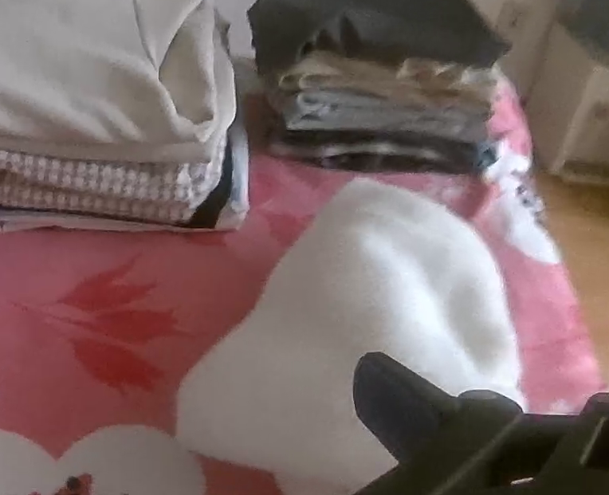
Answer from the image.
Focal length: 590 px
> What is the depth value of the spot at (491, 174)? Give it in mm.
624 millimetres
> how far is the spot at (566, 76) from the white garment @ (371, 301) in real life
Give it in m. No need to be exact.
1.28 metres
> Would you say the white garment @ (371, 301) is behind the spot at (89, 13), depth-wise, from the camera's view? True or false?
false
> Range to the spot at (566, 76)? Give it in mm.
1374 millimetres
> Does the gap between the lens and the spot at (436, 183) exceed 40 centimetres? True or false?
true
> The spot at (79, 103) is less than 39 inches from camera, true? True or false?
true
